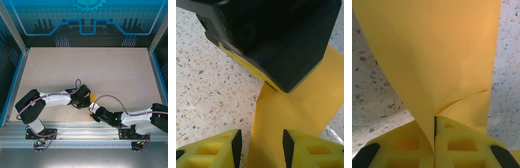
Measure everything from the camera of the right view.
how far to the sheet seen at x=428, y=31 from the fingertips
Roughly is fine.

0.05 metres

